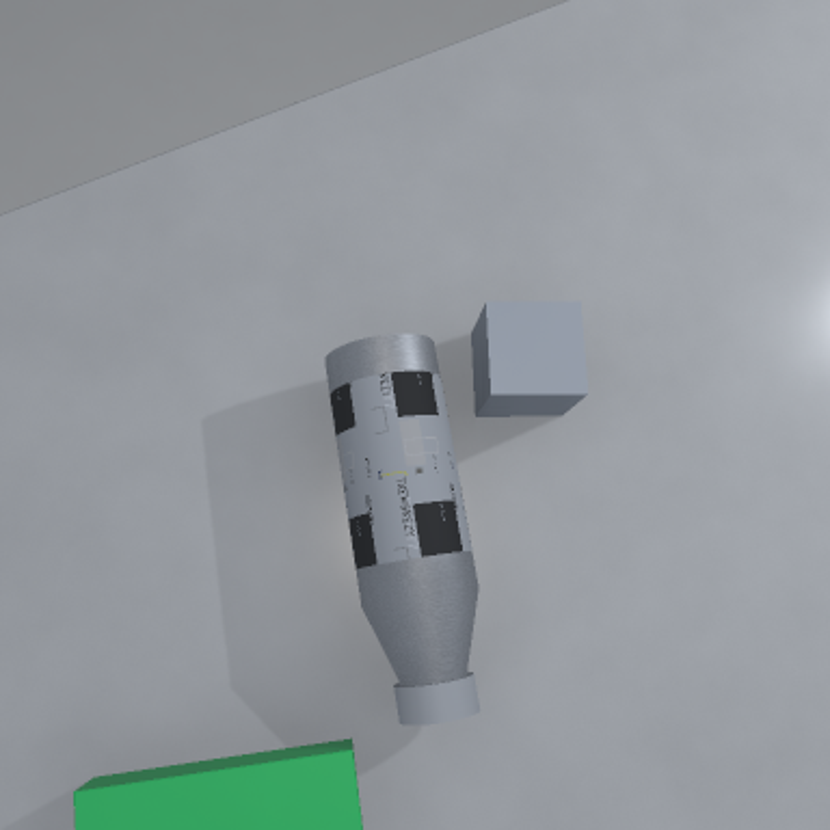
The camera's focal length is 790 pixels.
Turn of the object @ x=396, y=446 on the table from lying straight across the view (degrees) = 80
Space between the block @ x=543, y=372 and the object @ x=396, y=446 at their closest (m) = 0.016
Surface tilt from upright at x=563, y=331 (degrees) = 90
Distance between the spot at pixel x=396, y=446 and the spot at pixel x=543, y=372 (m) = 0.065
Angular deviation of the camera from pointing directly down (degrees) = 14
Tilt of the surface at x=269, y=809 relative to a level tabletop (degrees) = 0
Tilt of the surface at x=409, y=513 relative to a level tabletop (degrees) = 2
